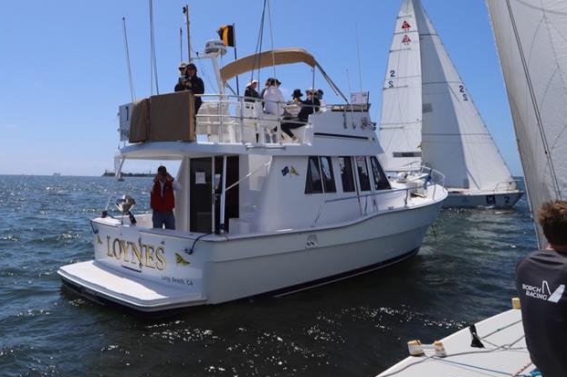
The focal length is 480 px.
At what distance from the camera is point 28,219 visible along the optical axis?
2413cm

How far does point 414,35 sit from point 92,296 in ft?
71.5

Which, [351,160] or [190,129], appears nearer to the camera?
[190,129]

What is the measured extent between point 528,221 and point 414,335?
56.5 ft

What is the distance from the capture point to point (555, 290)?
2.39 meters

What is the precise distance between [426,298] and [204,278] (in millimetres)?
4250

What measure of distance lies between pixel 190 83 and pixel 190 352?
4.79 metres

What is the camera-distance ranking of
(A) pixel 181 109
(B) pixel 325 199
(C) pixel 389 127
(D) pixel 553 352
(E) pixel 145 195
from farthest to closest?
(E) pixel 145 195, (C) pixel 389 127, (B) pixel 325 199, (A) pixel 181 109, (D) pixel 553 352

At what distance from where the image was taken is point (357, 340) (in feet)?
22.9

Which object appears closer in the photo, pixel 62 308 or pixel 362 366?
pixel 362 366

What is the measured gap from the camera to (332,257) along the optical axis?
30.6 ft

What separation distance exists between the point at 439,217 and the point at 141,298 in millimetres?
18440

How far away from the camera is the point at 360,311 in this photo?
8256 millimetres

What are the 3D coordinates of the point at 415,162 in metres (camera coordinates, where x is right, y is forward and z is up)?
(6.87, 24.88, 1.33)

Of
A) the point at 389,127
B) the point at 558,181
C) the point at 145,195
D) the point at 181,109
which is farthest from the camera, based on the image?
the point at 145,195

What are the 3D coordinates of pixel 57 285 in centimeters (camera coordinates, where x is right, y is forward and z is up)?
(-472, 1039, -202)

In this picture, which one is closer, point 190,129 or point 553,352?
point 553,352

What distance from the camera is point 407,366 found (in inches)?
145

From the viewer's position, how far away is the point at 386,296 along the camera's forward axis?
922 centimetres

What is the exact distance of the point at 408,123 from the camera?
2489cm

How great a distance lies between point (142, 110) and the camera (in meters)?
8.37

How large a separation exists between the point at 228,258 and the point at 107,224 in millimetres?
2781

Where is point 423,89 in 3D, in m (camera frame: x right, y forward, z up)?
(7.88, 26.89, 5.61)
